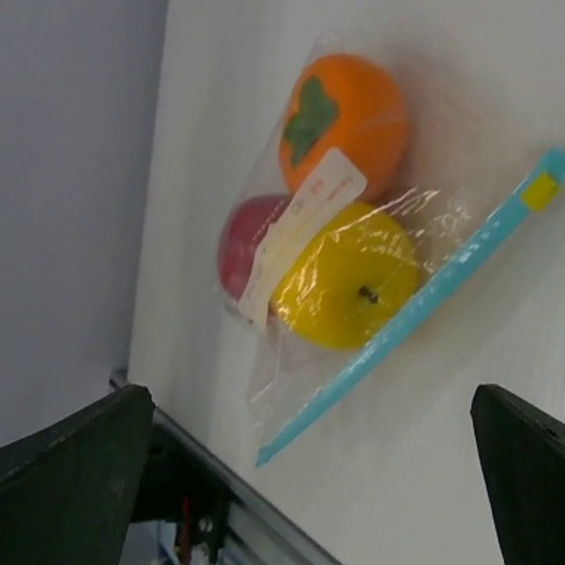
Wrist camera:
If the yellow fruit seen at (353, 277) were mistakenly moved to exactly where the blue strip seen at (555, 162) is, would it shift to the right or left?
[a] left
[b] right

b

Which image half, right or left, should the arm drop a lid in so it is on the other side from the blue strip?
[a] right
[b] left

b

